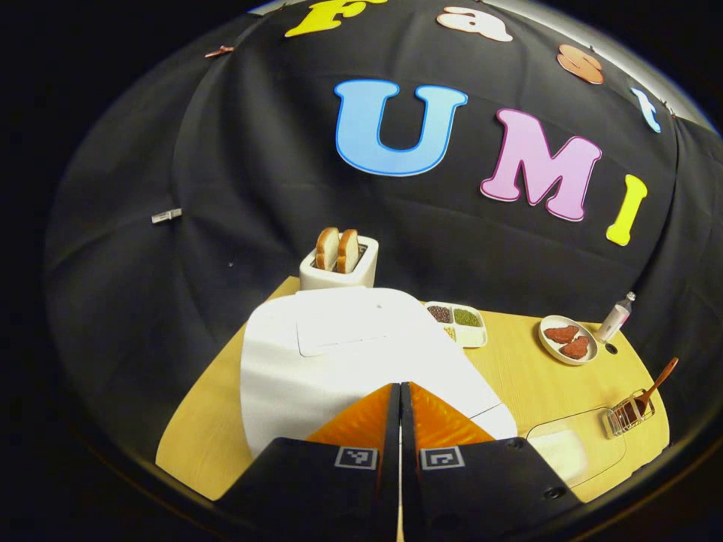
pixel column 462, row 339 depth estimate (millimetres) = 495
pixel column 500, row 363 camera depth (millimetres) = 434
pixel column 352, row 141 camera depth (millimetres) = 517
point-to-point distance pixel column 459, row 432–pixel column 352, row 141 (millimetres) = 629
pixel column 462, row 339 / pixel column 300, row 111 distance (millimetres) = 775
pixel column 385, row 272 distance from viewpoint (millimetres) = 678
